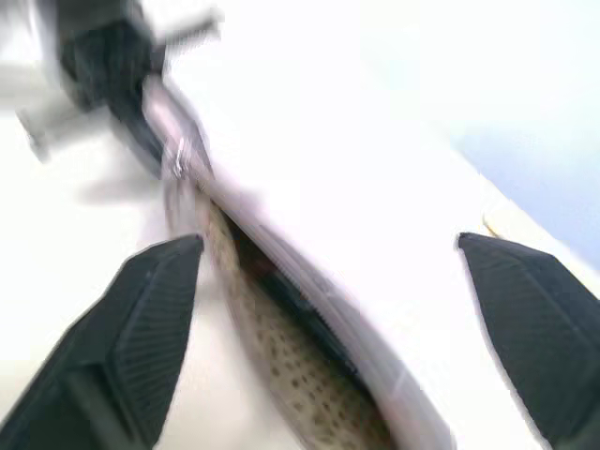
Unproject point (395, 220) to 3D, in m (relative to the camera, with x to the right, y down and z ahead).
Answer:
(0.110, -0.004, 0.409)

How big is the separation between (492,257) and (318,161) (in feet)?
1.168

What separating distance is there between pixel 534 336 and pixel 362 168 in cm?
40.3

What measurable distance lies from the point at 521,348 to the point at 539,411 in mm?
11

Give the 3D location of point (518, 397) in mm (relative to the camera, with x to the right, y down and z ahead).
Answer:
(45, 35, 74)

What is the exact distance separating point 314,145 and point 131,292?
0.400 meters

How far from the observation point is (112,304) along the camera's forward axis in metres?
0.065

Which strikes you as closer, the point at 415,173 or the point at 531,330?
the point at 531,330

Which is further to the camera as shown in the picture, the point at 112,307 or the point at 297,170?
the point at 297,170

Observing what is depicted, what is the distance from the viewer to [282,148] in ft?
1.373

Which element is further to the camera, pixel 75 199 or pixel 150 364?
pixel 75 199

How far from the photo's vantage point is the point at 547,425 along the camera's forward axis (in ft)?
0.215

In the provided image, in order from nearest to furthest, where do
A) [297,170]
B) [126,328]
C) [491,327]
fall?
[126,328] → [491,327] → [297,170]

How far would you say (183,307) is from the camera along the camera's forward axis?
0.274 ft

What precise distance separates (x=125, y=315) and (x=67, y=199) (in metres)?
0.208

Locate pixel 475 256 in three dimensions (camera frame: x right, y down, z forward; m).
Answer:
(0.045, 0.008, 0.091)

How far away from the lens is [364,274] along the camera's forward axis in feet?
1.079

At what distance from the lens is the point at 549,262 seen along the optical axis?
73 mm

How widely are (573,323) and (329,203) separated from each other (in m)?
0.325

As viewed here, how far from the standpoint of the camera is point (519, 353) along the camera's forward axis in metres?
0.073

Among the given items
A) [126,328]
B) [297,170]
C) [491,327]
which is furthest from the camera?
[297,170]

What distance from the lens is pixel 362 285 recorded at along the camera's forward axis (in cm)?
31.6

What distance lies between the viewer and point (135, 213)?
0.796ft
